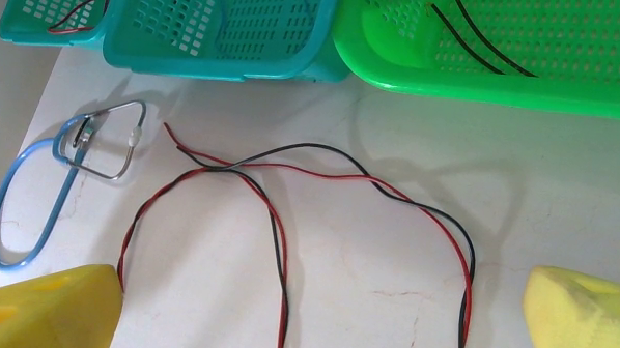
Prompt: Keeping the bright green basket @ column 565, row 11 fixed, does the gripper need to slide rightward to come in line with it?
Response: yes

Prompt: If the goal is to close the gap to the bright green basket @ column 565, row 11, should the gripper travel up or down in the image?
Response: up

